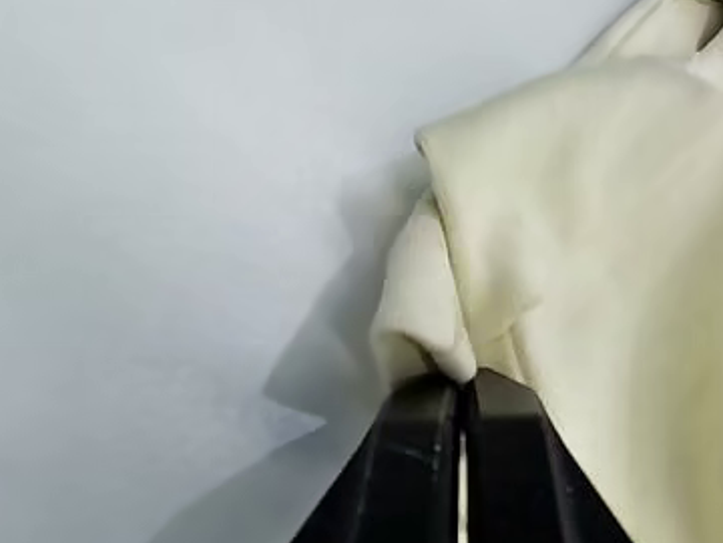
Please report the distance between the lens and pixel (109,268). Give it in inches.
3.7in
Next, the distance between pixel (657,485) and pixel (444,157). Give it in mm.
74mm
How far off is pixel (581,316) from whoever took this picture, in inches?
4.4in
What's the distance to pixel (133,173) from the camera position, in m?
0.100m
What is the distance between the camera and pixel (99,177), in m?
0.098m
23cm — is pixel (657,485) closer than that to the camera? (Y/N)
Y
